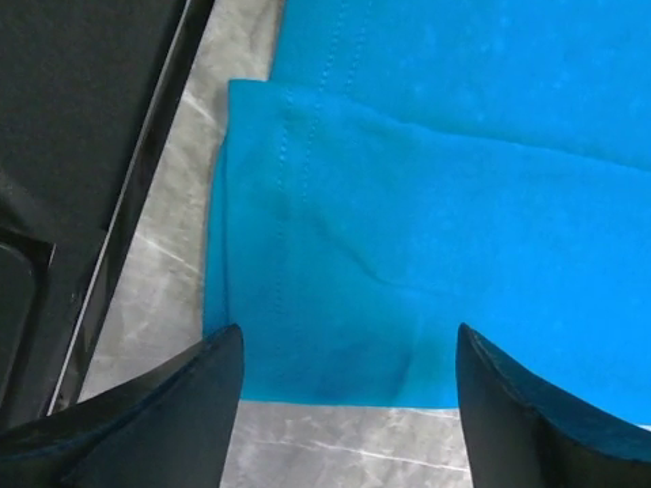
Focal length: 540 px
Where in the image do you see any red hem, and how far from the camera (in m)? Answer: No red hem in this image
